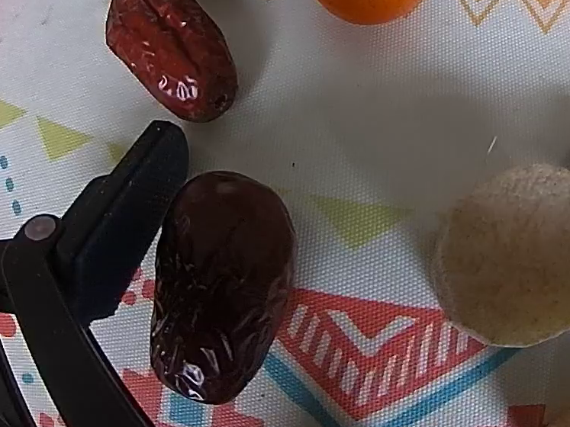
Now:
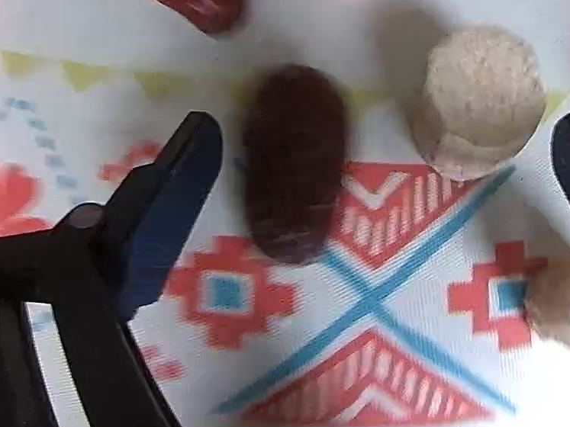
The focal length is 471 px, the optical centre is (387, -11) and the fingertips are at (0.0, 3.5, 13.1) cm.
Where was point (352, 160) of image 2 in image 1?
[348, 295]
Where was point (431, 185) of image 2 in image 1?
[443, 335]
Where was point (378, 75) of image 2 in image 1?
[397, 185]
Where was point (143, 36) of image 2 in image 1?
[120, 103]
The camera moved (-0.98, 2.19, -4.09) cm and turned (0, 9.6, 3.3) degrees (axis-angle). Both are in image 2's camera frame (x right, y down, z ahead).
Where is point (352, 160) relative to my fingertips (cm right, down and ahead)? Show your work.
Match in image 1: (348, 295)
Lens distortion: too large to triangulate
Estimated depth ≈ 13.1 cm
Right of the camera ≈ -1.0 cm
Down from the camera ≈ 5.0 cm
Offset = (right, down, depth) - fingertips = (-1.0, 5.0, 13.1) - (0.0, 3.5, 13.1) = (-1.0, 1.5, 0.0) cm
Between the fingers? maybe
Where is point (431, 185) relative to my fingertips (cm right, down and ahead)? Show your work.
Match in image 1: (443, 335)
Lens distortion: too large to triangulate
Estimated depth ≈ 12.8 cm
Right of the camera ≈ 1.3 cm
Down from the camera ≈ 5.7 cm
Offset = (right, down, depth) - fingertips = (1.3, 5.7, 12.8) - (0.0, 3.5, 13.1) = (1.3, 2.2, -0.3) cm
Between the fingers? no
